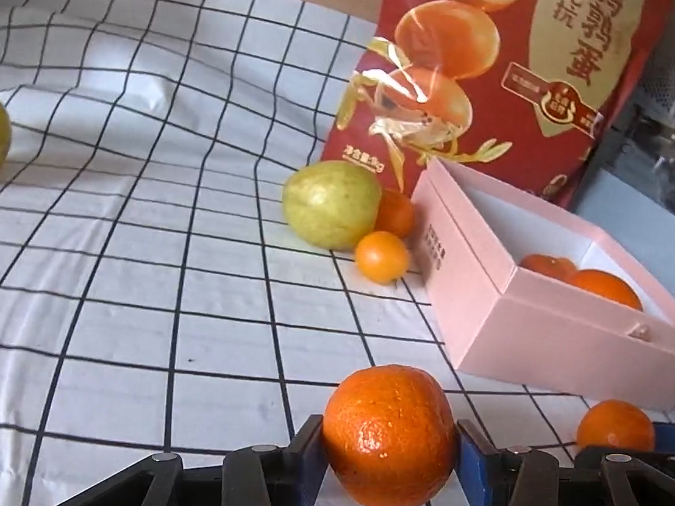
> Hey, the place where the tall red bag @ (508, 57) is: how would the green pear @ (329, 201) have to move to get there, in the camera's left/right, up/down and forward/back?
right 0.139 m / up 0.152 m / forward 0.065 m
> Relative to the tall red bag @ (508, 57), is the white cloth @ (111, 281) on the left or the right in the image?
left
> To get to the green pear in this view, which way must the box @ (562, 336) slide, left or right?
left
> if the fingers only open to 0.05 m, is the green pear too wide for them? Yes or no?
yes
